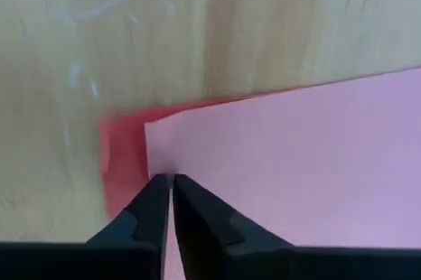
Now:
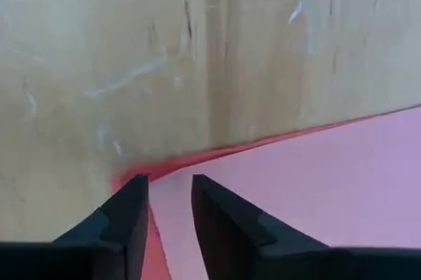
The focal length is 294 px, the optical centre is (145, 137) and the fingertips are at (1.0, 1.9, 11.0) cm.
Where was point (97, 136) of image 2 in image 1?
[70, 75]
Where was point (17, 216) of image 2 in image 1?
out of view
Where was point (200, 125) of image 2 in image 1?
[193, 66]
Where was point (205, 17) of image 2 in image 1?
out of view
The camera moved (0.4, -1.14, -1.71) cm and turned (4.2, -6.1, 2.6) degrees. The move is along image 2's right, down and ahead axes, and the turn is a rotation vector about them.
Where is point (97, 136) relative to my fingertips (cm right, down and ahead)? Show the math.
Same point in image 1: (70, 75)
Lens distortion: small
Without the rotation = (70, 75) rotated by (-4.2, 6.1, -2.6) degrees = (101, 101)
Parallax in y = 101 - 136 = -35 px
Pixels from centre = 101 - 137 = -36 px
Depth = (focal length × move down - pixels from centre × move ahead) / parallax = (294 × (-1.14) - (-36) × (-1.71)) / (-35) = (-335.16 - 61.56) / (-35) = -396.72 / (-35) = 11.3 cm
Right of the camera = (x - centre x) × depth / focal length = (97 - 145) × 11.3 / 294 = -1.8 cm
Down from the camera = (y - centre y) × depth / focal length = (136 - 137) × 11.3 / 294 = 0.0 cm
Offset = (right, down, depth) - fingertips = (-1.8, 0.0, 11.3) - (1.0, 1.9, 11.0) = (-2.8, -1.9, 0.3) cm
If I closed now, would that point be between the fingertips? maybe
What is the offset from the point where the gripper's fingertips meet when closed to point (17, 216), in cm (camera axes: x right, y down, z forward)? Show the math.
Same point in image 1: out of view, so can't triangulate
Depth by eye ≈ 12.2 cm
Right of the camera = (x - centre x) × depth / focal length = (17 - 145) × 12.2 / 294 = -5.3 cm
Down from the camera = (y - centre y) × depth / focal length = (216 - 137) × 12.2 / 294 = 3.3 cm
Offset = (right, down, depth) - fingertips = (-5.3, 3.3, 12.2) - (1.0, 1.9, 11.0) = (-6.3, 1.4, 1.2) cm
If I closed now, would that point be between the fingertips? no
